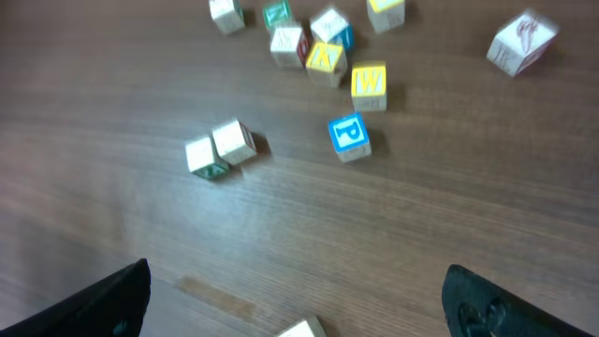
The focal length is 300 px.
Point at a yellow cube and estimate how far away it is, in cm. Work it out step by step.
Location: (369, 73)
Opposite edges: (352, 87), (386, 87)
Apparent size = 386 - 352 = 34 px
Actual size ≈ 2.9 cm
Distance from the camera = focal length × actual size / apparent size = 300 × 2.9 / 34 = 25.6 cm
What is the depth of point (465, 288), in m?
0.082
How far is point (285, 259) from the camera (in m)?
0.279
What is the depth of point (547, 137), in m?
0.242
